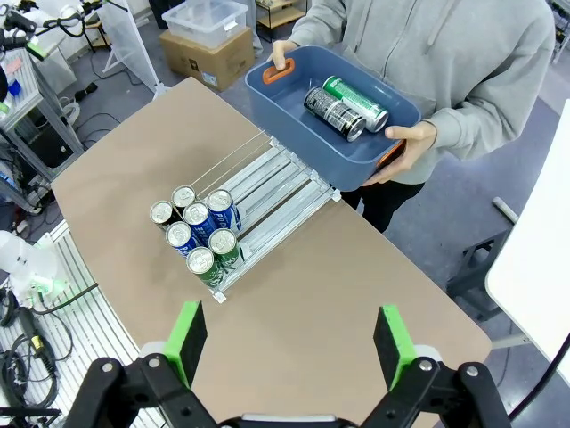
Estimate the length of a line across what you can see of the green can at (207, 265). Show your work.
Physical size ≈ 4.5 cm
Edges: (197, 276), (214, 259)
Size in pixels = √((214 − 197)² + (276 − 259)²) = 24 px
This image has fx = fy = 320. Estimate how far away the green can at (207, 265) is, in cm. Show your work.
Depth = focal length × physical size ÷ size in pixels = 320 × 4.5 ÷ 24 = 60.0 cm
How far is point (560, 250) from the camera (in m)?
0.69
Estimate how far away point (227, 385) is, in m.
0.61
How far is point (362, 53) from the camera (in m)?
0.61
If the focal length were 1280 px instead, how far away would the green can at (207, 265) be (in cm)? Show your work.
Depth = focal length × physical size ÷ size in pixels = 1280 × 4.5 ÷ 24 = 240.0 cm
